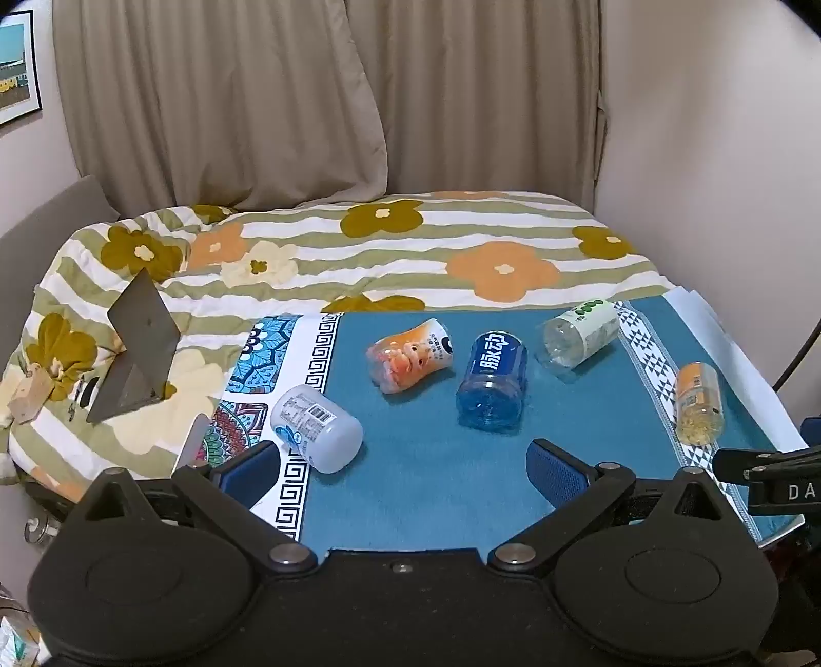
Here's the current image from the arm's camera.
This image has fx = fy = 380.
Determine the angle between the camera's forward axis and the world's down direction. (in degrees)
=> 50°
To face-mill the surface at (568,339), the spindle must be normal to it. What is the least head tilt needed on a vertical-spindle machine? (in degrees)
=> 82°
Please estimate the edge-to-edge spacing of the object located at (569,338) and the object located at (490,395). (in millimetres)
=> 58 mm
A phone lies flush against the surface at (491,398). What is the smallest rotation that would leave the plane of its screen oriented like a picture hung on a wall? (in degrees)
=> 6°
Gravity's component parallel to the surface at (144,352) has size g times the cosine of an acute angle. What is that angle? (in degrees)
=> 6°
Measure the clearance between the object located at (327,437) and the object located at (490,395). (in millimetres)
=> 93 mm
